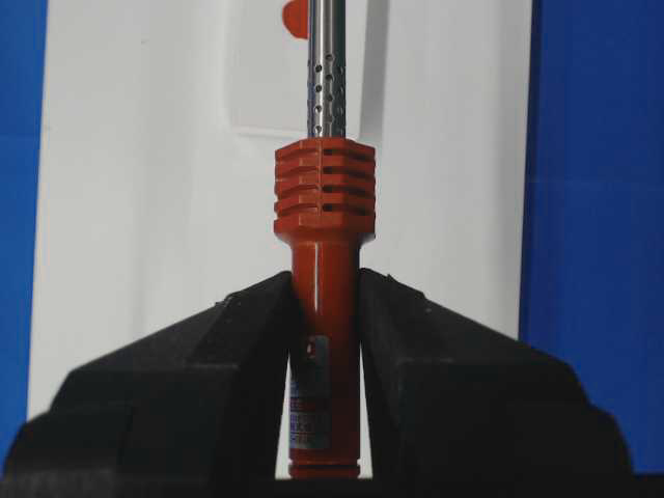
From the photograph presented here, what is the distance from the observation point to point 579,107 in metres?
0.34

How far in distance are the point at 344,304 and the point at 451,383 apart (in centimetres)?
7.3

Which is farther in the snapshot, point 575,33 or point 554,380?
point 575,33

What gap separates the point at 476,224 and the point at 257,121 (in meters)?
0.12

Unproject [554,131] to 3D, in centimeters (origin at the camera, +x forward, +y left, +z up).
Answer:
(34.2, -11.5, 6.5)

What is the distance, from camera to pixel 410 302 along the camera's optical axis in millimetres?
122

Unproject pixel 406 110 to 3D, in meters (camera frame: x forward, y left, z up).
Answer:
(0.327, -0.038, 0.072)

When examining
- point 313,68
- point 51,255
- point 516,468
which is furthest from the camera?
point 51,255

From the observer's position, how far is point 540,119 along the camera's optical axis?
1.119ft

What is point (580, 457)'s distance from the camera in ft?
0.23

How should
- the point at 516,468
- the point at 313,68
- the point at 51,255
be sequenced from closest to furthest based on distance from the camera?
the point at 516,468
the point at 313,68
the point at 51,255

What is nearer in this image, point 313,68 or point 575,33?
point 313,68

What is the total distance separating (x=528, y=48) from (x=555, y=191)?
0.07 meters

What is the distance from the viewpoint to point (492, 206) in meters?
0.33

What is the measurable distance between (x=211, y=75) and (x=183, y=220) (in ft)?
0.23

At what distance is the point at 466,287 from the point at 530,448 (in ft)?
0.86

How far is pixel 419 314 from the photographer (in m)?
0.11

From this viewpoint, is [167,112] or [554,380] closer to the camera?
[554,380]

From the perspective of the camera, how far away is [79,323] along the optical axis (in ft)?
0.99

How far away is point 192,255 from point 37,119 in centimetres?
9.2

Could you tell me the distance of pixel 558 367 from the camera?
0.08 metres

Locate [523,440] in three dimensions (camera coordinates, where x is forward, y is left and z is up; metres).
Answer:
(0.073, -0.021, -0.020)

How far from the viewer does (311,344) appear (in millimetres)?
150
